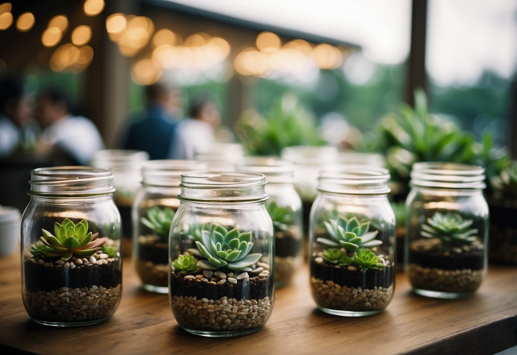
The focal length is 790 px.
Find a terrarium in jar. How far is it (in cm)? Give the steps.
Location: (221, 254)
Edge pixels: (220, 336), (223, 173)
Span in the image = sqrt((223 - 220)**2 + (336 - 173)**2) = 163 px
True span ~ 12.9 cm
Depth = focal length * true span / span in the image = 790 * 12.9 / 163 = 62.5 cm
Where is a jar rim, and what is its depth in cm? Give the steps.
Location: (70, 181)
Edge pixels: (29, 181), (112, 180)
Span in the image = sqrt((112 - 29)**2 + (181 - 180)**2) = 83 px
True span ~ 6.8 cm
Depth = focal length * true span / span in the image = 790 * 6.8 / 83 = 64.7 cm
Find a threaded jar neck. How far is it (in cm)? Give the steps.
Location: (223, 187)
Edge pixels: (180, 187), (264, 187)
Span in the image = 264 - 180 = 84 px
True span ~ 6.8 cm
Depth = focal length * true span / span in the image = 790 * 6.8 / 84 = 64.0 cm
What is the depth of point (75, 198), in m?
0.647
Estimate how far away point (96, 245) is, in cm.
63.5
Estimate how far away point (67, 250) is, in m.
0.626
